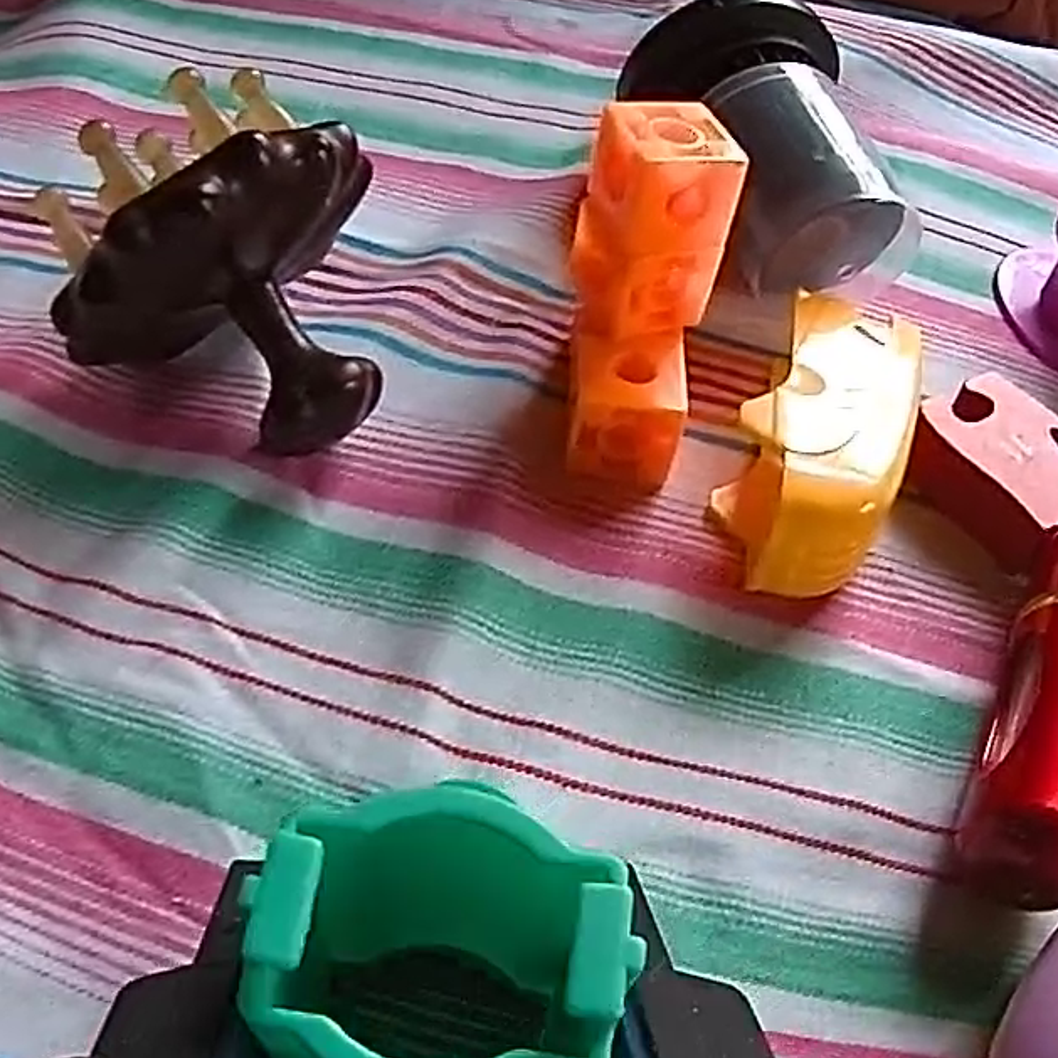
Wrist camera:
Width of the orange block seen at (624,411) please.
=> 0.8 inches.
Ranking the orange block seen at (624,411) and the red cylinder by distance from the camera, which comes out farther?
=> The orange block.
how far is the red cylinder seen at (1036,821) from the orange block seen at (624,411) in real life
=> 3.7 inches.
